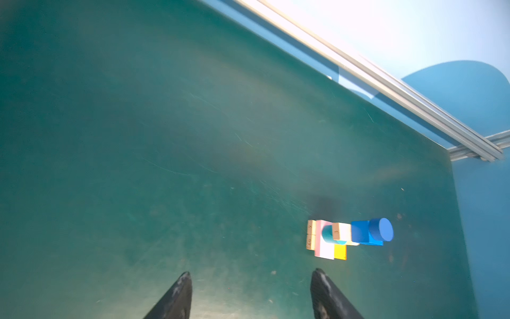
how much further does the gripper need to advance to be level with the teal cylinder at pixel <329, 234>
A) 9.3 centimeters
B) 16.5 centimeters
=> B
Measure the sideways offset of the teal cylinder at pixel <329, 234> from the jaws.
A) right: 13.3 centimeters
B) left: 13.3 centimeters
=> A
